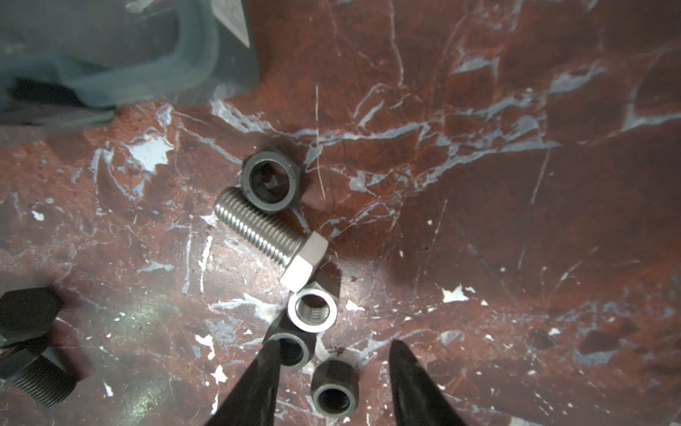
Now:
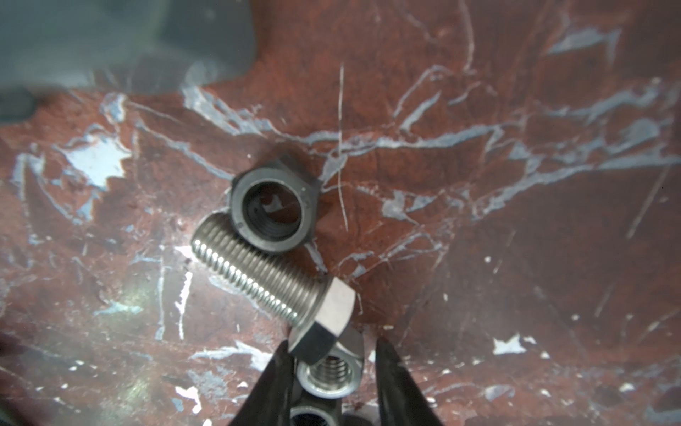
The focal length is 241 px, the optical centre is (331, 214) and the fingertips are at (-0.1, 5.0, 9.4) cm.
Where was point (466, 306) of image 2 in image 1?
[417, 261]
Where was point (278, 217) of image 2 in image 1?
[275, 191]
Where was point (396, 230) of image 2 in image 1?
[360, 200]
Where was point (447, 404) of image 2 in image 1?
[411, 349]
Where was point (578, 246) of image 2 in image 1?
[495, 211]
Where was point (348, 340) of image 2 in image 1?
[327, 285]
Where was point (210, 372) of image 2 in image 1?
[223, 321]
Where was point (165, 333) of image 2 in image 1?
[189, 287]
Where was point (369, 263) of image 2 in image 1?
[342, 226]
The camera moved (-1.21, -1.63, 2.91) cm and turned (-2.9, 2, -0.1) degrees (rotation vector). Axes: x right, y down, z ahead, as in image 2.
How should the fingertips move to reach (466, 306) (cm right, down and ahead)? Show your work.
In image 1: (417, 261)
Lens distortion: small
With the camera's turn undone = (417, 261) rotated by (2.9, -2, 0.1) degrees = (407, 248)
Shift in x = 407 − 466 = -59 px
Pixels from centre = 407 − 331 = 76 px
Depth = (focal length × move right − pixels from centre × move ahead) / shift = (241 × (-1.21) − 76 × 2.91) / (-59) = (-291.61 − 221.16) / (-59) = -512.77 / (-59) = 8.7 cm
Right of the camera ≈ 4.9 cm
Down from the camera ≈ 3.1 cm
Offset = (right, down, depth) − fingertips = (4.9, 3.1, 8.7) − (-0.1, 5.0, 9.4) = (5.0, -1.9, -0.7) cm
Between the fingers? no
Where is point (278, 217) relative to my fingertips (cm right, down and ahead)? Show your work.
In image 1: (275, 191)
Lens distortion: small, but non-square pixels can throw off triangulation
Depth ≈ 8.1 cm
Right of the camera = (x − centre x) × depth / focal length = (278 − 331) × 8.1 / 241 = -1.8 cm
Down from the camera = (y − centre y) × depth / focal length = (217 − 214) × 8.1 / 241 = 0.1 cm
Offset = (right, down, depth) − fingertips = (-1.8, 0.1, 8.1) − (-0.1, 5.0, 9.4) = (-1.7, -4.9, -1.3) cm
Between the fingers? no
